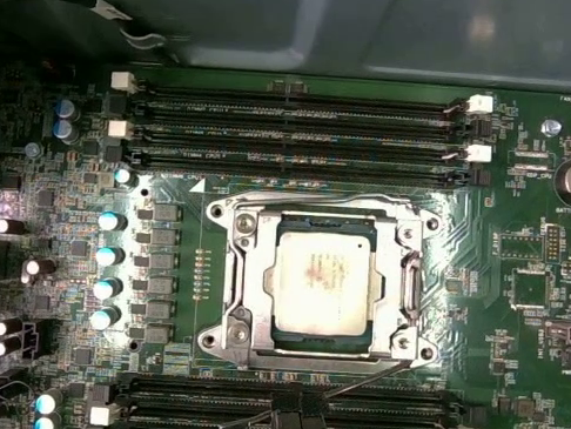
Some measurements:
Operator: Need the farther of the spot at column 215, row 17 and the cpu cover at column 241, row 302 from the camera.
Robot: The cpu cover at column 241, row 302.
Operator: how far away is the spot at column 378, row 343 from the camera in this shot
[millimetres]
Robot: 196 mm.
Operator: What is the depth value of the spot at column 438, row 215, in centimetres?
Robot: 20.7 cm.
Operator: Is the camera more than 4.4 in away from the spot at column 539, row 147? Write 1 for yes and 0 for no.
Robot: 1
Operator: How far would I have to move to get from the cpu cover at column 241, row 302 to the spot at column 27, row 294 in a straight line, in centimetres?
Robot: 9.3 cm.
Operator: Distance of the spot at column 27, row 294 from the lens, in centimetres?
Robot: 19.4 cm.
